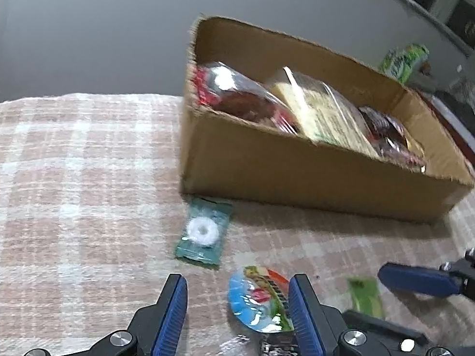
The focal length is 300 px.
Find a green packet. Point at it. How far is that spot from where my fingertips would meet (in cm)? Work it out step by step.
Where the fingertips would meet: at (236, 283), depth ≈ 13.1 cm
Green packet: at (201, 240), depth ≈ 16.5 cm
Ahead = object depth - fingertip depth = 16.5 - 13.1 = 3.4 cm
Right of the fingertips ≈ -2.0 cm
Down from the fingertips ≈ -1.5 cm
Straight-line distance = √(ahead² + right² + down²) = √(3.4² + (-2.0)² + (-1.5)²) = 4.2 cm
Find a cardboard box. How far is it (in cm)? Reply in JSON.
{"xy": [228, 157], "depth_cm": 15.9}
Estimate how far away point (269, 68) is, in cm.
28.3
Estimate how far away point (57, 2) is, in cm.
40.3
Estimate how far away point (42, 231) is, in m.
0.140
